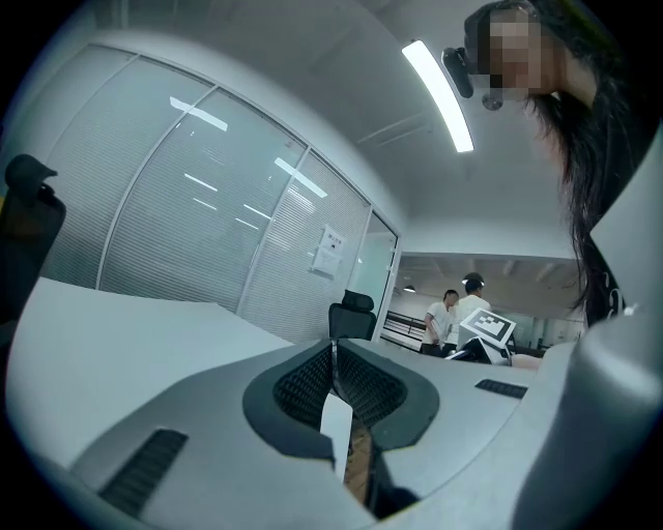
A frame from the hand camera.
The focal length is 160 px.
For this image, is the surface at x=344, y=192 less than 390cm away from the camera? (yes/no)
Yes.
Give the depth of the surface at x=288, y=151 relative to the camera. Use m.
1.232
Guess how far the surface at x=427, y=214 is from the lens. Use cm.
251.8
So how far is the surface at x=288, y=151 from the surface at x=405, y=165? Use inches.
86.5
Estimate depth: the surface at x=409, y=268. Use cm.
525.3
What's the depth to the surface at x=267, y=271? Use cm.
122.7
